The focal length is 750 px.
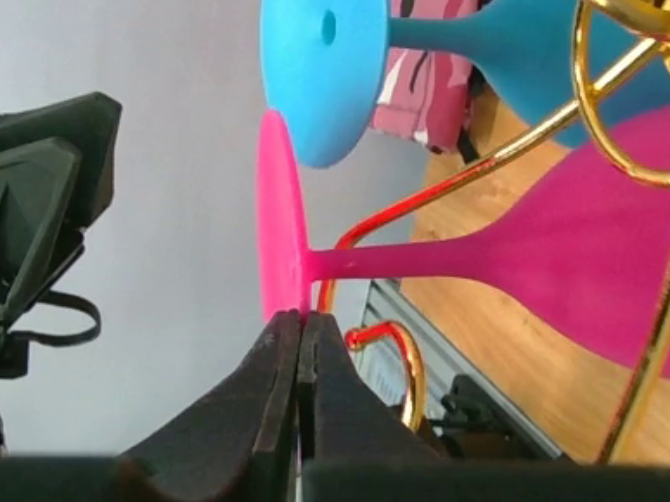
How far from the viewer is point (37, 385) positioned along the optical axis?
0.801m

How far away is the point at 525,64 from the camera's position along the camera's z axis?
0.708ft

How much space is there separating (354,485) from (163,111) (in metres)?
0.737

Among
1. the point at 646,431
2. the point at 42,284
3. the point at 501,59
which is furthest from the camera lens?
the point at 646,431

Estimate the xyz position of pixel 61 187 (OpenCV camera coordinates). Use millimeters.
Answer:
(-104, -24, 282)

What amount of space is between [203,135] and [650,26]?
2.211 ft

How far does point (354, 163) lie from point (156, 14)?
0.876ft

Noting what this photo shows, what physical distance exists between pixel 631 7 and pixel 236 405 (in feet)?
0.280

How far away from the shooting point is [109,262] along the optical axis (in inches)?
30.56

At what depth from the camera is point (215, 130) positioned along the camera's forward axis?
2.499ft

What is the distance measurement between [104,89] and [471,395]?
454mm

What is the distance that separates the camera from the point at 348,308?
0.920 metres

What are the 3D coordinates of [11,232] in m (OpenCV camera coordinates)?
(-0.128, -0.007, 0.294)

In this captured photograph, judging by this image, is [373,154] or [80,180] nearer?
[80,180]

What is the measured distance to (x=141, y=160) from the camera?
74.6 centimetres

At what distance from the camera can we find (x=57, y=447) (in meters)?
0.840

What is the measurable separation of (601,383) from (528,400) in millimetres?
91

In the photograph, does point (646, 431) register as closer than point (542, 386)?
Yes

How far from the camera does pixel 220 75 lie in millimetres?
741

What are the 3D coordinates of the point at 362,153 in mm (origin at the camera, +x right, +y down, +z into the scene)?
(31, -110, 835)

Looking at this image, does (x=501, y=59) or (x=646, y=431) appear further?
(x=646, y=431)

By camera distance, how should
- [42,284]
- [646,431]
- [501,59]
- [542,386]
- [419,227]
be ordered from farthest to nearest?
[419,227] > [542,386] > [646,431] > [42,284] > [501,59]

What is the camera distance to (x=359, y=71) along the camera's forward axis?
0.589 feet
